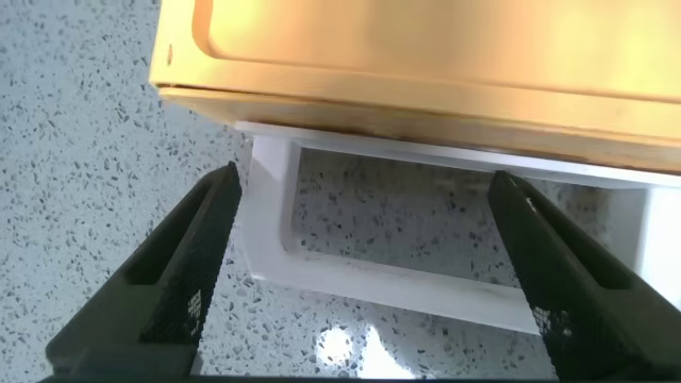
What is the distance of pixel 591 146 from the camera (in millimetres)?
87

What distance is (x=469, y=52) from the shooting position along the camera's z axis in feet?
0.287

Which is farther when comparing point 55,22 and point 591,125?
point 55,22

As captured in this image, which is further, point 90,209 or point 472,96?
point 90,209

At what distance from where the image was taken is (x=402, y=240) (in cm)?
16.0

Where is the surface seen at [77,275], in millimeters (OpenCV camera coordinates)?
(-142, 43, 187)

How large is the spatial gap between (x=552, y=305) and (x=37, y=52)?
0.271 m

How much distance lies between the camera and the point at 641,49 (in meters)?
0.080

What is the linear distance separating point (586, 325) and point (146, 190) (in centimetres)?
19.1

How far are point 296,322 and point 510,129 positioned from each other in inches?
5.12

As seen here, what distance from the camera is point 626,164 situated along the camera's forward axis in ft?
0.330

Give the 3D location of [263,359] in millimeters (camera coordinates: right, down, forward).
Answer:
(-37, 80, 169)

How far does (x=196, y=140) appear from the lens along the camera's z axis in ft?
0.582

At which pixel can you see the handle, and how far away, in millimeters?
(404, 282), 121 millimeters

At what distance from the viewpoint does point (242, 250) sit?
0.172m

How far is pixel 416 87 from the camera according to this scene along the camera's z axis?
0.274ft

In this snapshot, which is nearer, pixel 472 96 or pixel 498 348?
pixel 472 96

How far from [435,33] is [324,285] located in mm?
87
